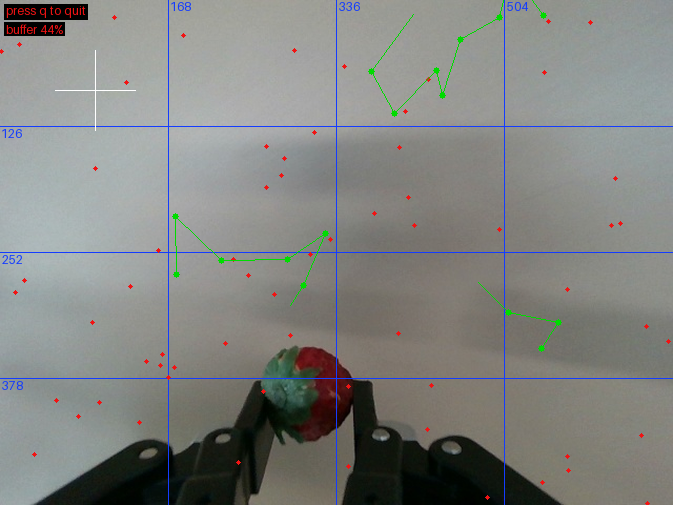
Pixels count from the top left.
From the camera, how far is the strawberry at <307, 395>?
0.141 metres

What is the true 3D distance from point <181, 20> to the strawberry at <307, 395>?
0.246 metres

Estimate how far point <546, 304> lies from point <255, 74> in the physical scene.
0.213 metres

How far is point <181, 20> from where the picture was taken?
0.256 metres

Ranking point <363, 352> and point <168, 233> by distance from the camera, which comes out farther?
point <168, 233>

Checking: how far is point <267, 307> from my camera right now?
0.290 metres

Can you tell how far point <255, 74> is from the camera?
0.246 metres

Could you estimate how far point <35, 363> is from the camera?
0.447 metres

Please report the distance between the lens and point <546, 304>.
0.214 metres

